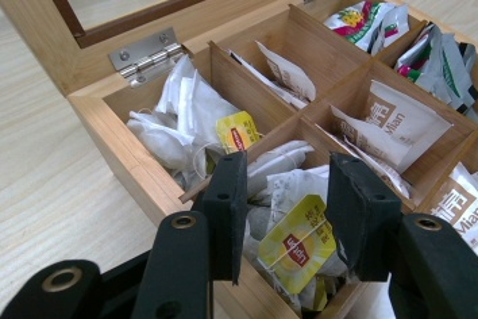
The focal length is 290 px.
> To get to the yellow tag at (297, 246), must the box at (218, 25) move right or left in the picture?
Right.
> To reach the yellow tag, which vertical direction in the picture must the box at (218, 25) travel?
Down.
> Is the yellow tag narrower than 0.5 inches or not?
No.
> The box at (218, 25) is where the yellow tag needs to go. Does it have to move closer to the camera or farther from the camera?
Farther.
